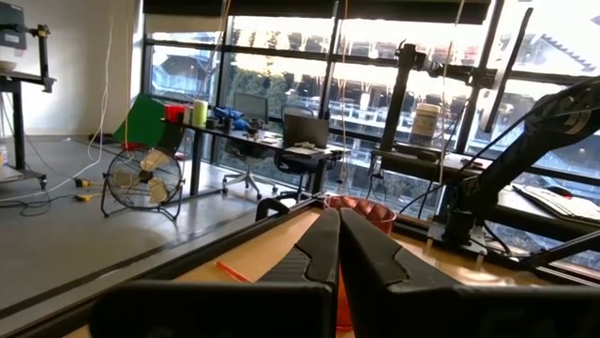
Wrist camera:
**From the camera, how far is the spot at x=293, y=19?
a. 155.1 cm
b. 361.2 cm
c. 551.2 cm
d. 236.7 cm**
b. 361.2 cm

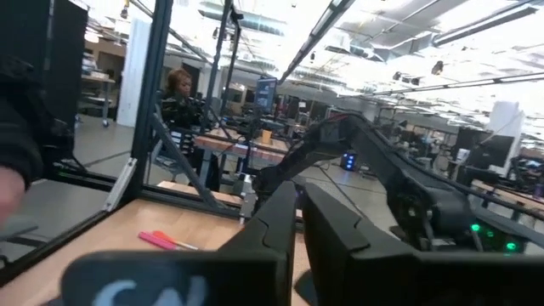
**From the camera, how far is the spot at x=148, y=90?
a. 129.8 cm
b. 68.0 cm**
b. 68.0 cm

